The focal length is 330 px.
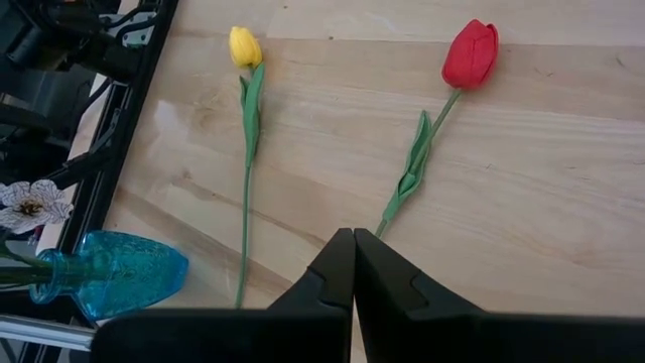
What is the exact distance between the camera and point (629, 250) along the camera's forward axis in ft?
0.611

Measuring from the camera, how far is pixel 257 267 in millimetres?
322

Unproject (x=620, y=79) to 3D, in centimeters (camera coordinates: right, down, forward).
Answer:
(18.6, -6.5, 20.2)

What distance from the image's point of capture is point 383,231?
0.865 ft

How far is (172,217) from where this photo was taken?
1.327 ft

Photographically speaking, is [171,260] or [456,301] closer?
[456,301]

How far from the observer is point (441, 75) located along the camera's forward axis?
10.27 inches

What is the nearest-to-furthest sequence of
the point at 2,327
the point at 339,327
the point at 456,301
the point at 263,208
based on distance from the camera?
the point at 339,327 → the point at 456,301 → the point at 263,208 → the point at 2,327

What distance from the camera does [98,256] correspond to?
29.5cm

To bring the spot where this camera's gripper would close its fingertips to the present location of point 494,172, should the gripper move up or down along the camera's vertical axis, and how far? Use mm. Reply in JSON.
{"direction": "up", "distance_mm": 26}

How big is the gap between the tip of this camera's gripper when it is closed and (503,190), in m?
0.163

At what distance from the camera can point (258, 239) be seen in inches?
12.92

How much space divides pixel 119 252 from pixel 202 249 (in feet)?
0.275

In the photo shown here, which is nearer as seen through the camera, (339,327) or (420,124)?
(339,327)

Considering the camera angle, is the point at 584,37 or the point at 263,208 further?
the point at 263,208

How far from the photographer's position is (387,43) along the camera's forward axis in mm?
291

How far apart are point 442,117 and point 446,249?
0.101m

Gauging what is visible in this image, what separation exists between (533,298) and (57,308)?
1.940ft

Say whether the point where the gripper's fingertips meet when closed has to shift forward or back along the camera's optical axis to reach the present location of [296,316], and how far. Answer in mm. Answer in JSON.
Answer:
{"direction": "back", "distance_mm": 75}

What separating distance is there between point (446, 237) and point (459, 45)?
13.8cm

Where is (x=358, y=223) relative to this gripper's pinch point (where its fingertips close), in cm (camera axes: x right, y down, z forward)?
(1.9, 1.6, 16.7)

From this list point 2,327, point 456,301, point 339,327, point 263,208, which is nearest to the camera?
point 339,327

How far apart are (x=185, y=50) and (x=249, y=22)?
12.1cm

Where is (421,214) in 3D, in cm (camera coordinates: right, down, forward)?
(7.6, 2.4, 25.0)

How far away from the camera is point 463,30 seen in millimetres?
234

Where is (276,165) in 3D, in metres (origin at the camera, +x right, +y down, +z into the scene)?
(-0.048, -0.018, 0.332)

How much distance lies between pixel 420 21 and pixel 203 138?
0.276 m
